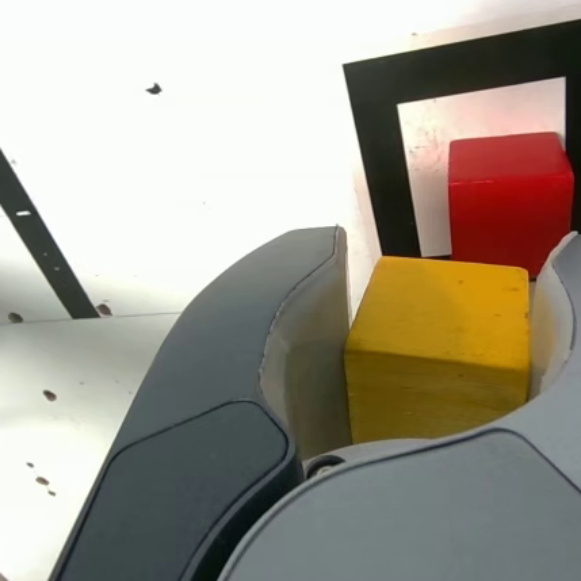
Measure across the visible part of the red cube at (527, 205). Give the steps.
Actual span ≈ 3.9 cm
Edge pixels: (450, 205), (570, 205)
Apparent span = 570 - 450 = 120 px
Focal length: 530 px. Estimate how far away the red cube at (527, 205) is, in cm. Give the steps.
Depth = focal length * actual span / apparent span = 530 * 3.9 / 120 = 17.2 cm
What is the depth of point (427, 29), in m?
0.189
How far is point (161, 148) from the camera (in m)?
0.234
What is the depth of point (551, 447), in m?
0.061
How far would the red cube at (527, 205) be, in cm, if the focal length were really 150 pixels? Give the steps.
Depth = focal length * actual span / apparent span = 150 * 3.9 / 120 = 4.9 cm
